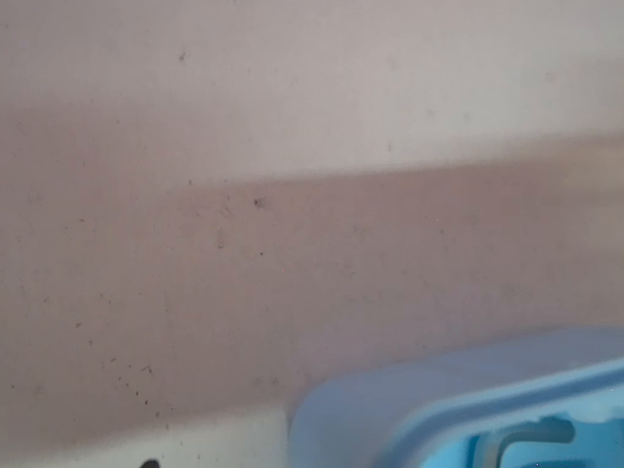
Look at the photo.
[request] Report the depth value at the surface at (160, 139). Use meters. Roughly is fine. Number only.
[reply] 0.14
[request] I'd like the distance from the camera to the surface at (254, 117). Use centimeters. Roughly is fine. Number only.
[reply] 15
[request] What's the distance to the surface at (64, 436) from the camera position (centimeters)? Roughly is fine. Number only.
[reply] 12
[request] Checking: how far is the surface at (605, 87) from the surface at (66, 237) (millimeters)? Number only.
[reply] 239
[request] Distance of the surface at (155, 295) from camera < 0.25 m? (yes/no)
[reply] Yes
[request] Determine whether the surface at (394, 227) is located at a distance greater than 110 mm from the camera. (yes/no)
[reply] Yes
